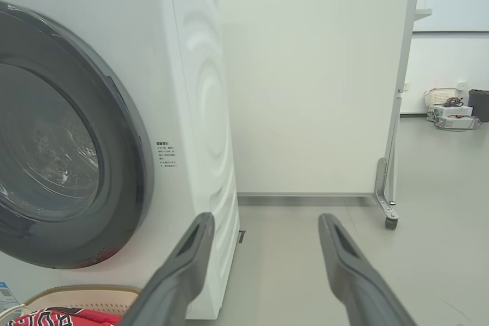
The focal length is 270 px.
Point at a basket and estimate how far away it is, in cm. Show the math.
Location: (437, 96)
Edges: (424, 98), (456, 94)
Apparent size = √((456 - 424)² + (98 - 94)²) = 32 px
Actual size ≈ 27.8 cm
Distance from the camera = focal length × actual size / apparent size = 270 × 27.8 / 32 = 234.6 cm
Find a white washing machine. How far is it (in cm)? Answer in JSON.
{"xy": [70, 141], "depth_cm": 47.3}
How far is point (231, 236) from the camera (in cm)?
81.3
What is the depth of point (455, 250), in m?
0.812
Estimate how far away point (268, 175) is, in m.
1.073
